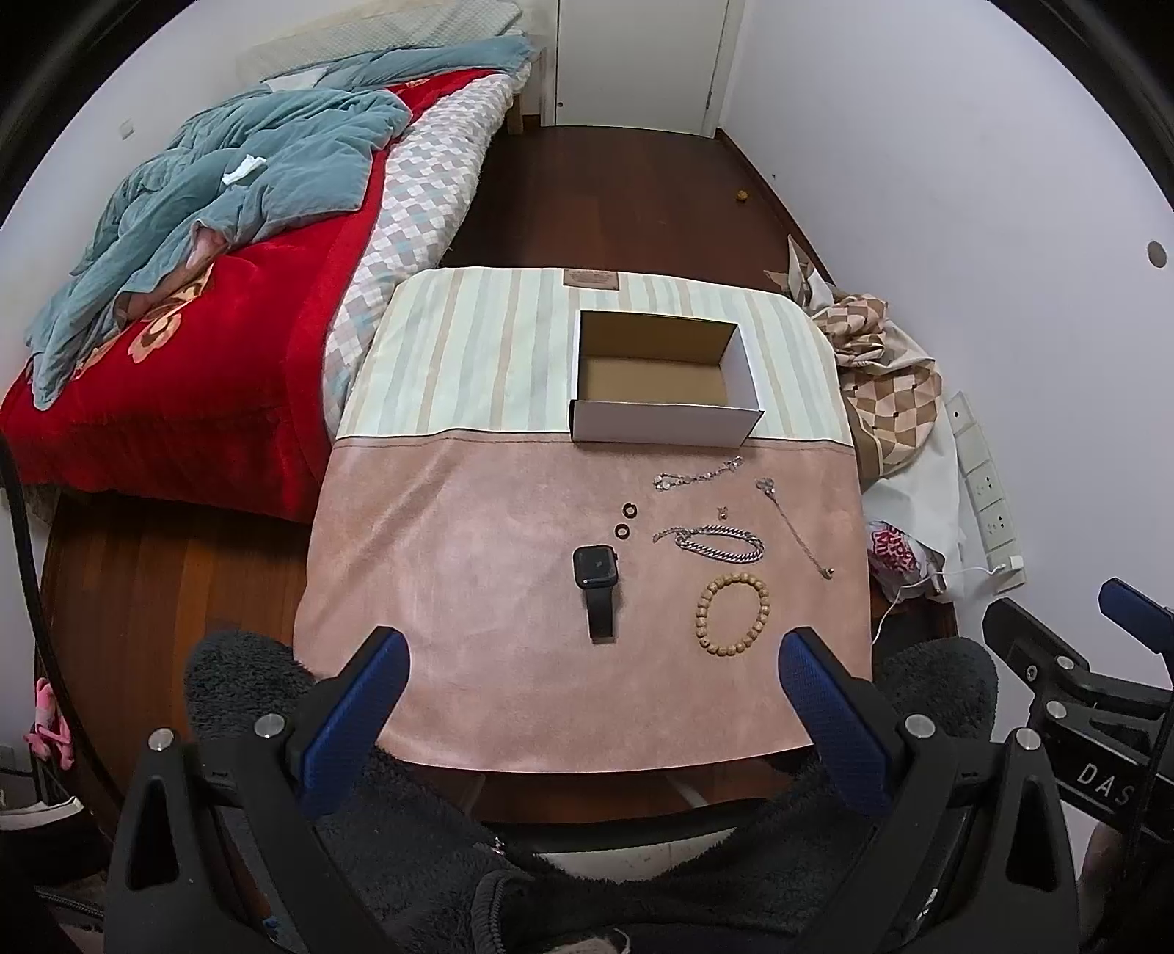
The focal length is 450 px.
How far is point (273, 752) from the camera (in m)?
0.056
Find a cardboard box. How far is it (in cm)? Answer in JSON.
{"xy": [654, 379], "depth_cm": 49.0}
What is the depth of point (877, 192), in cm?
84.8
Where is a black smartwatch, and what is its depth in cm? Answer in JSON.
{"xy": [596, 571], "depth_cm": 35.0}
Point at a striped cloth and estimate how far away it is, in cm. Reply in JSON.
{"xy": [475, 349], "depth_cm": 49.4}
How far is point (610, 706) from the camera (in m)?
0.352
